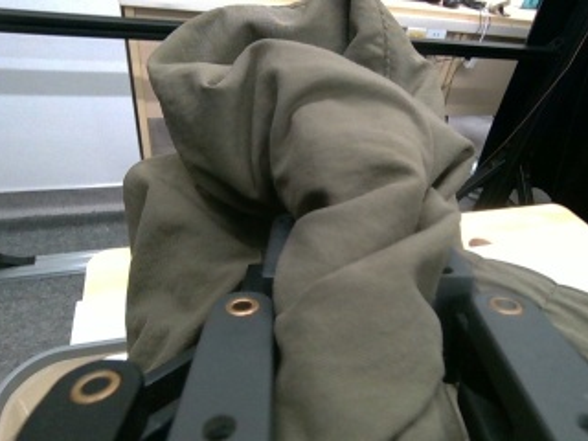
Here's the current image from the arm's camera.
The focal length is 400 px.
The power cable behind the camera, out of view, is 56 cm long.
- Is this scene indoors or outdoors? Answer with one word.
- Indoors
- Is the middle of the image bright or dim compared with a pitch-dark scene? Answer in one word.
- Bright
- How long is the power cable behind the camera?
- The power cable is 56 cm long.
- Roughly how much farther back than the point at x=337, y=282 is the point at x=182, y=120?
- 39 mm
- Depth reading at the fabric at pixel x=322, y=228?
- 80 mm
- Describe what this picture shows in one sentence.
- A dark robotic gripper holds a bunched-up piece of olive-brown fabric in front of a light table in an indoor workspace.
